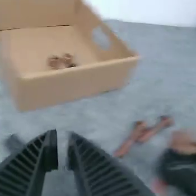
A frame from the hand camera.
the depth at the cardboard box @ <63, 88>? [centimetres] about 34.0 centimetres
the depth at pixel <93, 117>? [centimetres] about 37.1 centimetres
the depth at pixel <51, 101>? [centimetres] about 34.9 centimetres
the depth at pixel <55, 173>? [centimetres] about 29.3 centimetres
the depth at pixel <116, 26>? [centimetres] about 57.4 centimetres
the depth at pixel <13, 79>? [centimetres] about 30.8 centimetres
